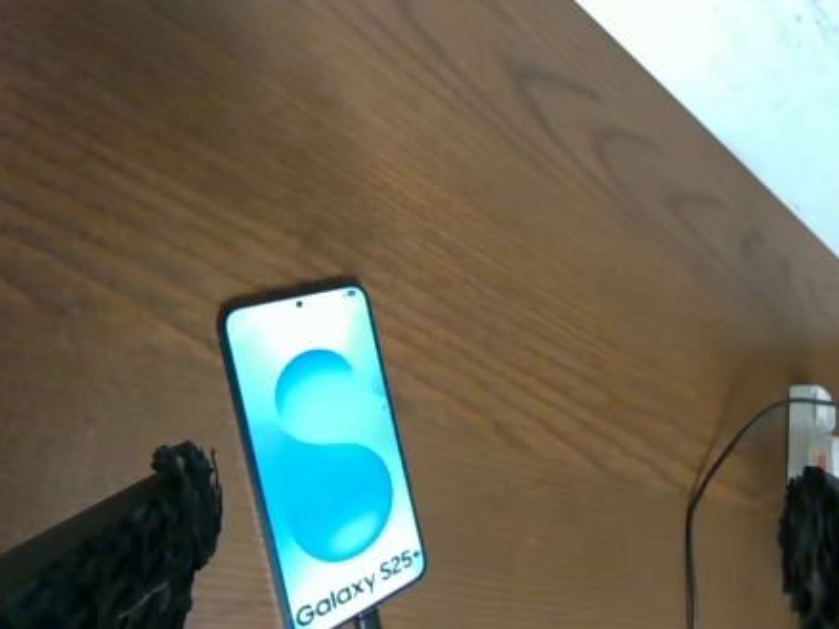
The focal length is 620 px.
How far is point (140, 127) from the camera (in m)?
0.268
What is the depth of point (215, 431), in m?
0.271
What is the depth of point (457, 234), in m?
0.381
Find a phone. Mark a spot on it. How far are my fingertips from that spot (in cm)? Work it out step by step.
Where the fingertips would meet: pixel (493, 505), depth ~ 9.5 cm
Phone: pixel (297, 333), depth ~ 29.5 cm
Ahead = object depth - fingertip depth = 29.5 - 9.5 = 20.0 cm
Right of the fingertips ~ -9.5 cm
Down from the fingertips ~ -1.1 cm
Distance = sqrt(ahead**2 + right**2 + down**2) = sqrt(20.0**2 + (-9.5)**2 + (-1.1)**2) = 22.2 cm
